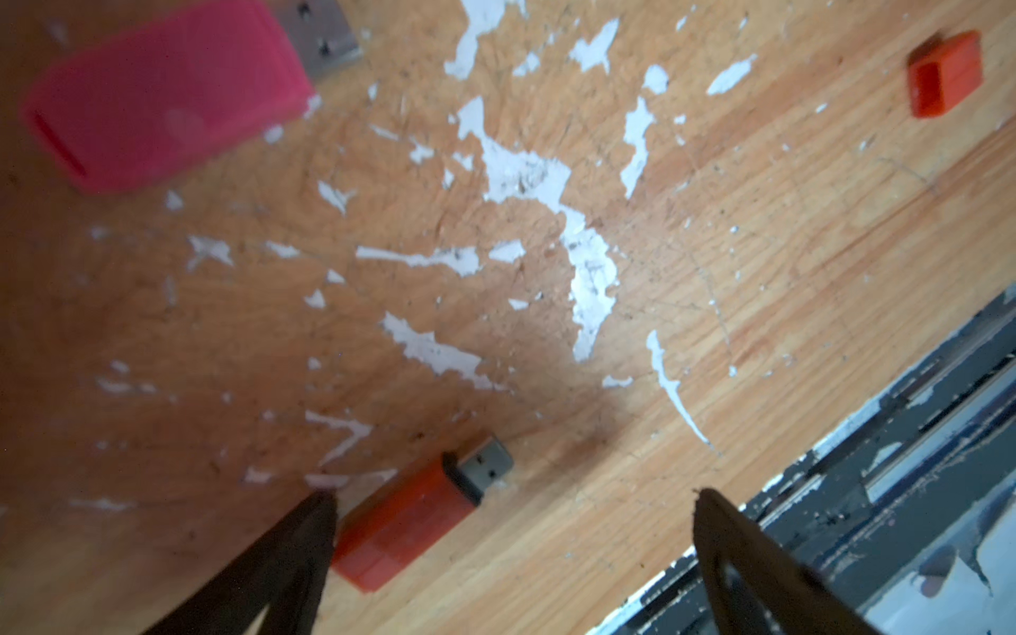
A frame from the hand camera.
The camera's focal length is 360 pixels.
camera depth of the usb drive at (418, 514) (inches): 3.9
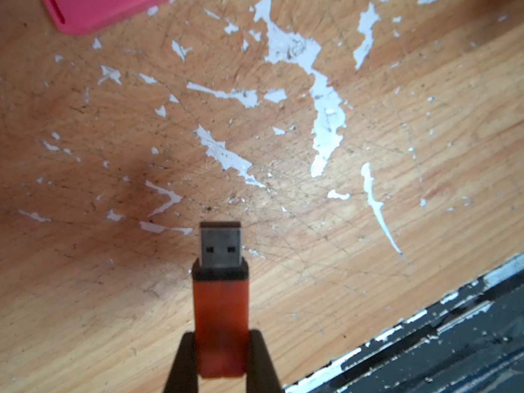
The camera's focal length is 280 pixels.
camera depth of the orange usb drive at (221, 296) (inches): 3.3
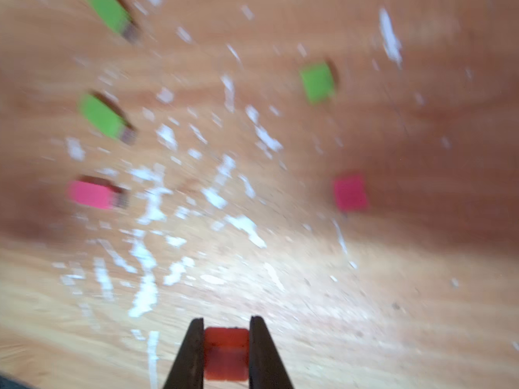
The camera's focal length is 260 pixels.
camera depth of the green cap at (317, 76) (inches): 6.4
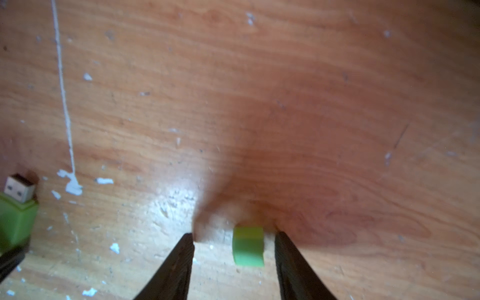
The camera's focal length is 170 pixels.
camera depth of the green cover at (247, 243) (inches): 3.5
